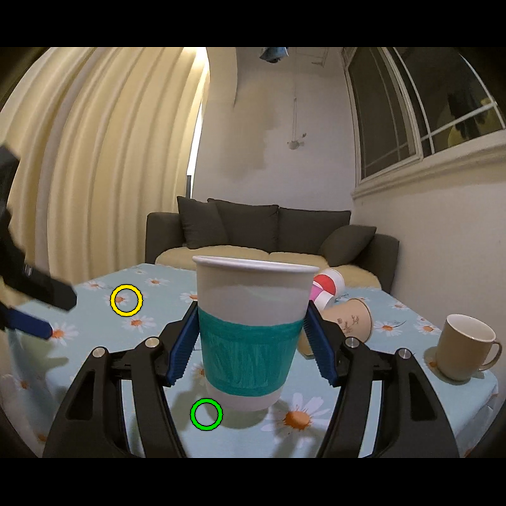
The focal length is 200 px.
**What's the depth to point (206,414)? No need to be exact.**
5 in.

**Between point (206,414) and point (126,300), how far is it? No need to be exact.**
11 in.

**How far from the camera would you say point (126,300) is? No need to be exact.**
12 in.

